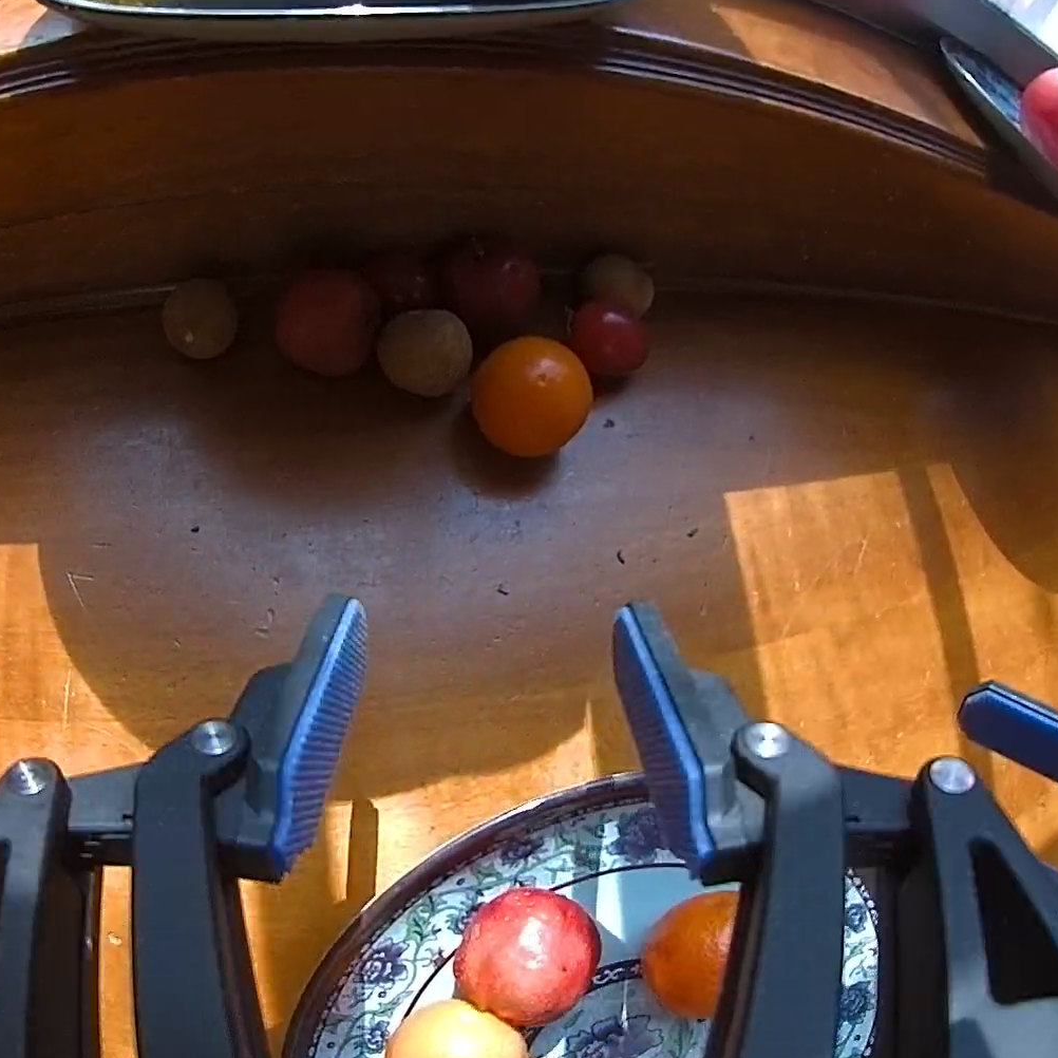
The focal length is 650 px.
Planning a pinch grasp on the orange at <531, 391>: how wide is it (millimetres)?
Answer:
33 mm
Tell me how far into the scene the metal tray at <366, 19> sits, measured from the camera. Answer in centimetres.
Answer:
9.3 cm
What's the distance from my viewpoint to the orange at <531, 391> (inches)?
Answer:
6.7 in
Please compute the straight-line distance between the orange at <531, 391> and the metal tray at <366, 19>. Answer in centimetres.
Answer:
10.3 cm
